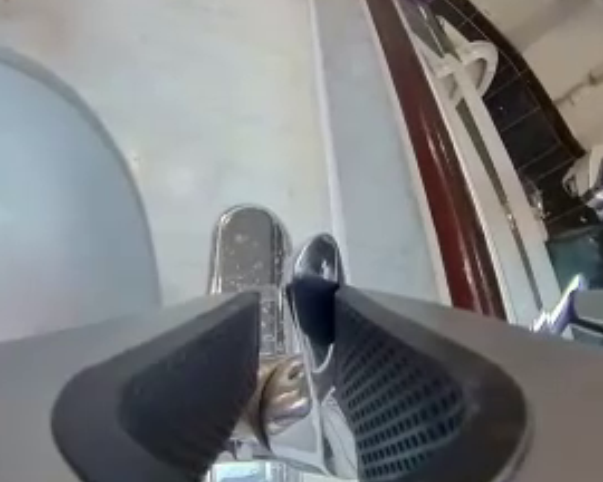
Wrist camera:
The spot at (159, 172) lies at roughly 237 mm from the camera.
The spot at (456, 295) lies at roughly 214 mm from the camera.
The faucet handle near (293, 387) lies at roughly 165 mm from the camera.
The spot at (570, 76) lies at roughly 1201 mm from the camera.
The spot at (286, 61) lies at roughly 368 mm from the camera.
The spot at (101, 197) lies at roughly 207 mm from the camera.
